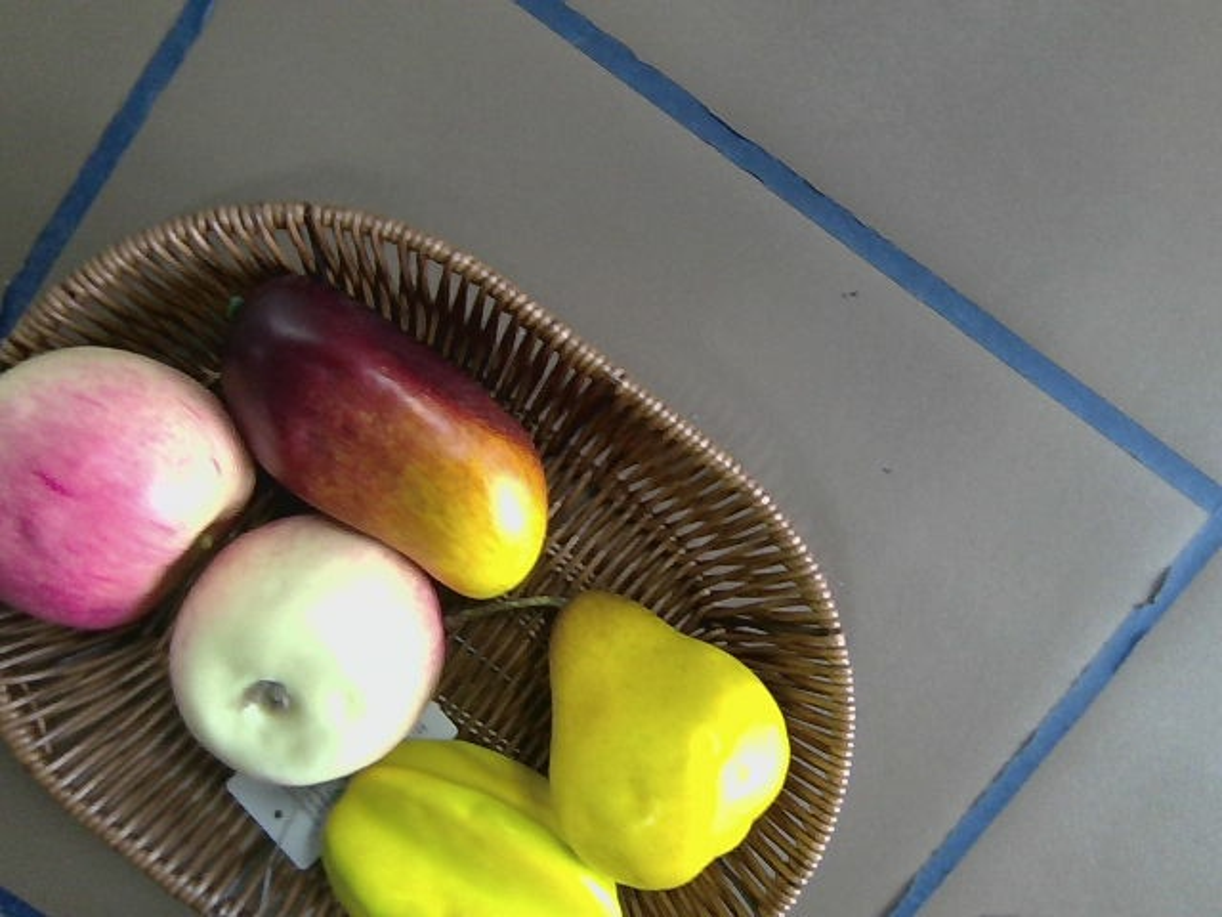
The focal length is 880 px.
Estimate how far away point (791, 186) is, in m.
0.308
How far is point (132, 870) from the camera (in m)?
0.341
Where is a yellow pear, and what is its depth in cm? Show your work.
Position in the image: (669, 730)
Edge pixels: (552, 741), (787, 741)
Size in the image = 787 - 552 = 235 px
Actual size: about 7.3 cm
Distance = focal length * actual size / size in the image = 880 * 7.3 / 235 = 27.3 cm
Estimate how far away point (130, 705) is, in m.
0.316
